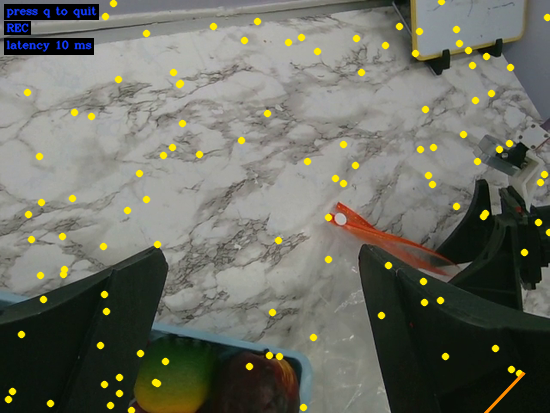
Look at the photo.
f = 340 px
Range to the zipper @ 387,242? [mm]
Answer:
448
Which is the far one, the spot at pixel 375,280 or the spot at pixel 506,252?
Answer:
spot at pixel 506,252
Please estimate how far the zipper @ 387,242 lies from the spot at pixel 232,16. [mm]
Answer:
396
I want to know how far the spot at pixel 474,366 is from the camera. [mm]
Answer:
65
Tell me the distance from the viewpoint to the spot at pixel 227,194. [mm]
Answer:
411
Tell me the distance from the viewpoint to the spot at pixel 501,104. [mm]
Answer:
614
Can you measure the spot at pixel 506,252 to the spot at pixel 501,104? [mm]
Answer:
421
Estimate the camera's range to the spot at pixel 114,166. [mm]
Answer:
382
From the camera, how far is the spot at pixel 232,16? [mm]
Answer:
497
